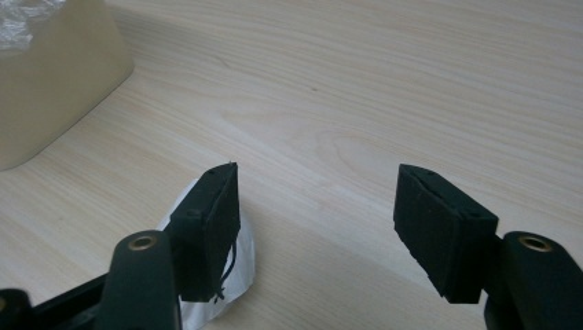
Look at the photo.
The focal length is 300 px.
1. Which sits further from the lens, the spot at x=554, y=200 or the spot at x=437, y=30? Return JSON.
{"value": "spot at x=437, y=30"}
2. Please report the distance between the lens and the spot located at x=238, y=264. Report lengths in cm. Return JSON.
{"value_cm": 15.0}
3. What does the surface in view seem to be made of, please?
It seems to be made of light-coloured wood or a wood-effect laminate.
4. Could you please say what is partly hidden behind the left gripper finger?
A white object with black markings
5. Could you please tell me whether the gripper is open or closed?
The gripper is open, with a clear gap between its two black fingers.
